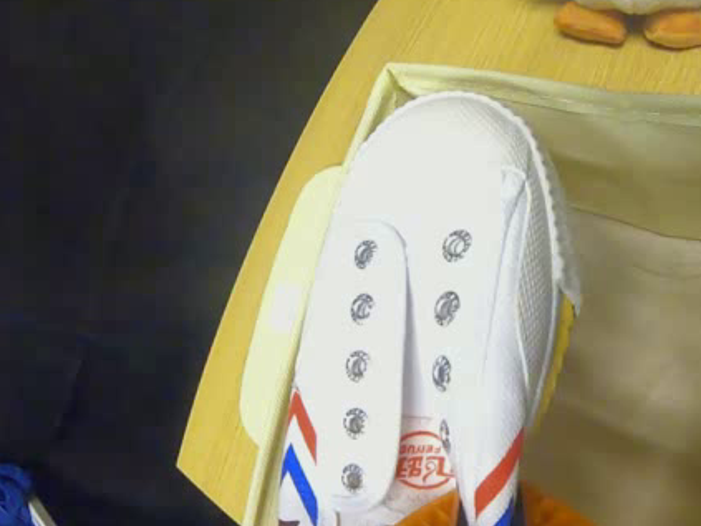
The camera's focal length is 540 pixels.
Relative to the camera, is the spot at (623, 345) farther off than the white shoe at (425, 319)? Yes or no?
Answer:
yes
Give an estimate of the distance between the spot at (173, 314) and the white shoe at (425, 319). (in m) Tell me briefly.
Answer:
The distance from the spot at (173, 314) to the white shoe at (425, 319) is 0.837 m.
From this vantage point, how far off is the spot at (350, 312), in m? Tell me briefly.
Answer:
The distance from the camera to the spot at (350, 312) is 0.147 m.
